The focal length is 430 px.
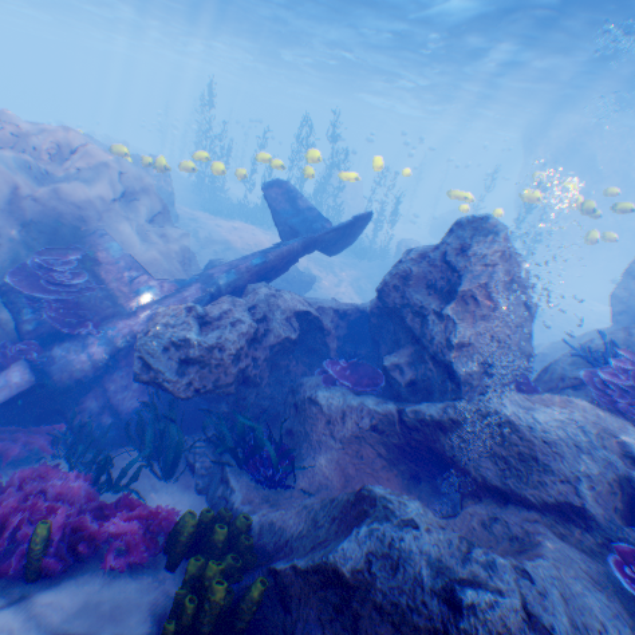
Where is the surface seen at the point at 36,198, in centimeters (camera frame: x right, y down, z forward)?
(-683, -289, 971)

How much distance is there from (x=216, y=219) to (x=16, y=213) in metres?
12.6

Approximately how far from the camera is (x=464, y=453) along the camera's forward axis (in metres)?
5.86

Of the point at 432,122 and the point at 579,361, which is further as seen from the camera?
the point at 432,122

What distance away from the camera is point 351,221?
1190 cm

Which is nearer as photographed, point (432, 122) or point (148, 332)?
point (148, 332)

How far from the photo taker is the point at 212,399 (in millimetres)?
8468

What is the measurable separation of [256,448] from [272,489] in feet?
2.05

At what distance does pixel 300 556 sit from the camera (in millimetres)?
4267

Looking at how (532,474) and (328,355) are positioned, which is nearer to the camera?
(532,474)

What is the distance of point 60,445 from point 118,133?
80.6 m

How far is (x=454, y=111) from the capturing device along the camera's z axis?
4334 cm

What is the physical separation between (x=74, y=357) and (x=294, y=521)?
5787 millimetres

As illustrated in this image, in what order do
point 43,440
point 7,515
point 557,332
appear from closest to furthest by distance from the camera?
1. point 7,515
2. point 43,440
3. point 557,332

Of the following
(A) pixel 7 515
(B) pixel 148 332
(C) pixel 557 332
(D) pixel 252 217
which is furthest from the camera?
(D) pixel 252 217

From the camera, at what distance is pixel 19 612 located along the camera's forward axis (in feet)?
13.0

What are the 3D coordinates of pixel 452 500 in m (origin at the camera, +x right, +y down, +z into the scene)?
(2.13, 2.88, 7.42)

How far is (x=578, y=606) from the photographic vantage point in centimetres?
386

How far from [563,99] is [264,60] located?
2697 centimetres

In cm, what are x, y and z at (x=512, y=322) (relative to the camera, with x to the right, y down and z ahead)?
(324, 3, 748)

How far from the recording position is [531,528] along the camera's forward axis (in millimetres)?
4935

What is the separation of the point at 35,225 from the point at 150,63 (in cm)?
7344

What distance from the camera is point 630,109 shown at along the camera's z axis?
2726 cm
